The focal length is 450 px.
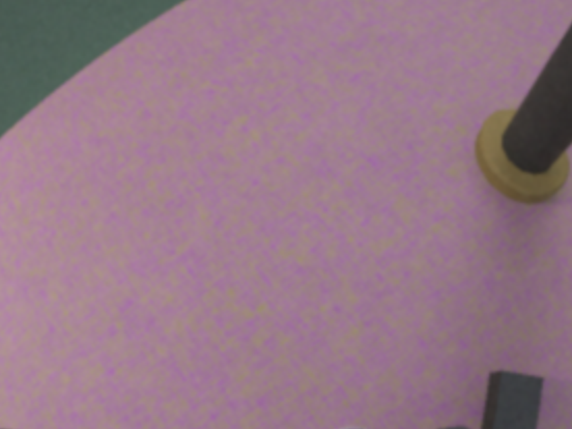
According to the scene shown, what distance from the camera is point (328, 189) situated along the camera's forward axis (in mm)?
380

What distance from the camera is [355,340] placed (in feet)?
1.079

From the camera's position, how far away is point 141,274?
36.5cm

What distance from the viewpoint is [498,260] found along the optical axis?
13.59 inches

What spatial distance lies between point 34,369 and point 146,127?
9.96 inches

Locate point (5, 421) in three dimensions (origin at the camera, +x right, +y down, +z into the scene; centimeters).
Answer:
(-25.8, 17.8, 32.1)

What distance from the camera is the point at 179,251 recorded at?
369mm

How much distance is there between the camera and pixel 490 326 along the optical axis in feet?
1.065

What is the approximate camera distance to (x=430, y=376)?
31.4cm

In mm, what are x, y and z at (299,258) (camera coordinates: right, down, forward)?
(11, 35, 358)

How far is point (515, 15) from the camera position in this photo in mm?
456

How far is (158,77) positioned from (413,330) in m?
0.348
